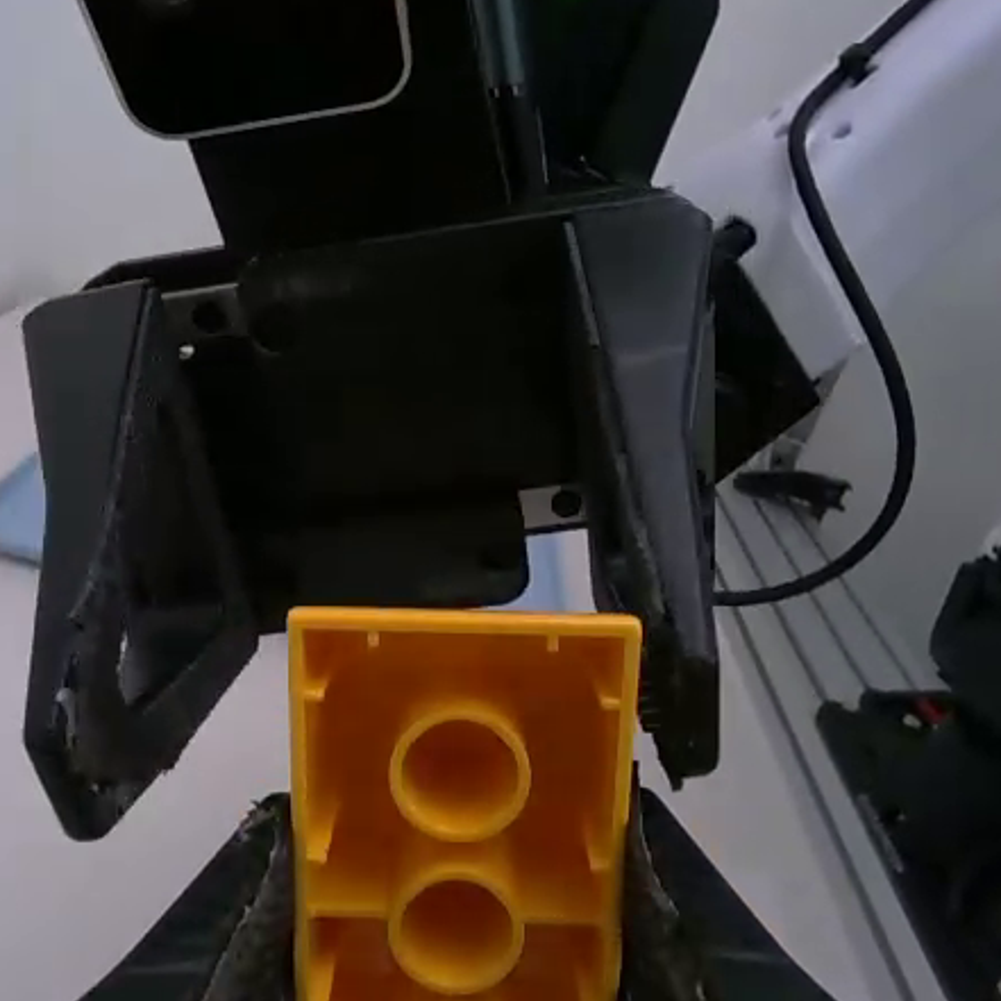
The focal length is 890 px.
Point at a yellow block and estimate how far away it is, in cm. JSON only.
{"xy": [466, 845], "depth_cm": 8.5}
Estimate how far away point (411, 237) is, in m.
0.132
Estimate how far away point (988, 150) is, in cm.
23.6
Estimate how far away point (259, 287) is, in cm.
13.3
